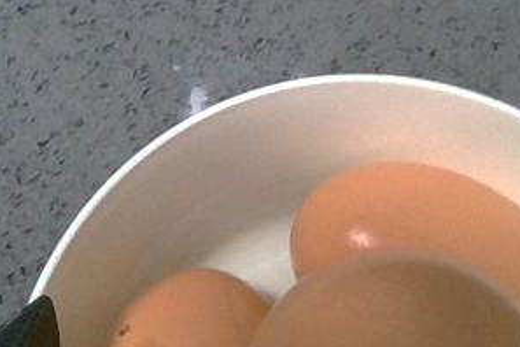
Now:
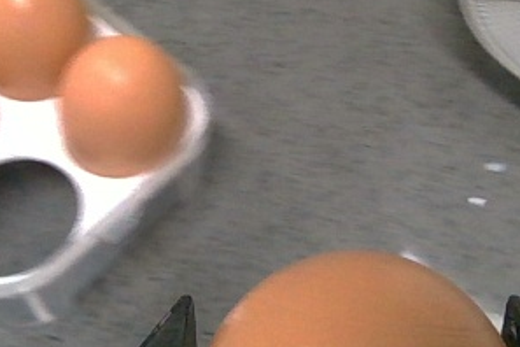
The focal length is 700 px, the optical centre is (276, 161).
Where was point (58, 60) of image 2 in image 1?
out of view
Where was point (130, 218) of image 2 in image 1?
out of view
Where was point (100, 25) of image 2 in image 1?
out of view
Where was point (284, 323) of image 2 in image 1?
moved
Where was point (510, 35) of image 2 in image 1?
out of view
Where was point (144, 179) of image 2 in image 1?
out of view
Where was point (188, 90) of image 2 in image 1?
out of view
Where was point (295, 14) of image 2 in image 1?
out of view
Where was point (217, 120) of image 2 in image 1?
out of view
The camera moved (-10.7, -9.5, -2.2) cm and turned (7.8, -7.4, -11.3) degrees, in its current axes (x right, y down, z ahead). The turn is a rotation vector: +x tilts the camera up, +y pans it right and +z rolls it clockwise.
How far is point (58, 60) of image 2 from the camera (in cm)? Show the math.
Match in image 1: out of view, so can't triangulate
Depth ≈ 23.4 cm
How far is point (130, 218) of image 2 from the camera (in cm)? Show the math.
Match in image 1: out of view, so can't triangulate
Depth ≈ 22.3 cm
